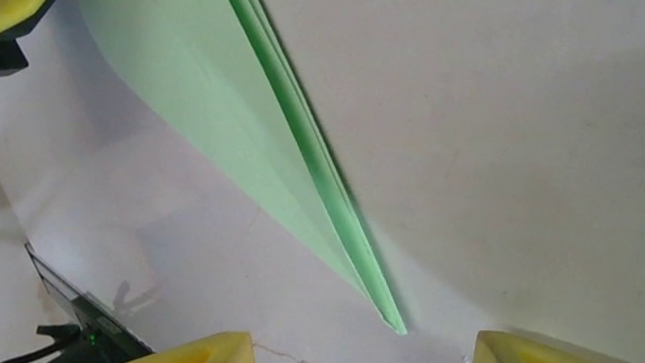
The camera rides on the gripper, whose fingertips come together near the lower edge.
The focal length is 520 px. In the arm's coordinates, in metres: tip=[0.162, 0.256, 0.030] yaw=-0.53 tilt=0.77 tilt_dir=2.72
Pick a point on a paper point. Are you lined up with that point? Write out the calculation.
Paper point: pixel (393, 321)
Going straight down, the gripper lands at: (434, 298)
Offset right in the image ≈ -0.011 m
Offset up in the image ≈ -0.015 m
Image right, in the arm's axes = (cos(yaw), sin(yaw)) = (cos(-0.53), sin(-0.53)) = (0.863, -0.506)
Image up, in the arm's axes = (-sin(yaw), cos(yaw)) = (0.506, 0.863)
Move = offset right * image right + offset up * image up = -0.011 * (0.863, -0.506) + (-0.015) * (0.506, 0.863) = (-0.017, -0.007) m
Goal = tip + move = (0.162, 0.256) + (-0.017, -0.007) = (0.145, 0.249) m
Length of the move = sqrt((-0.017)^2 + (-0.007)^2) = 0.018 m
Lined up (within 0.02 m)? 0.018 < 0.02, so yes
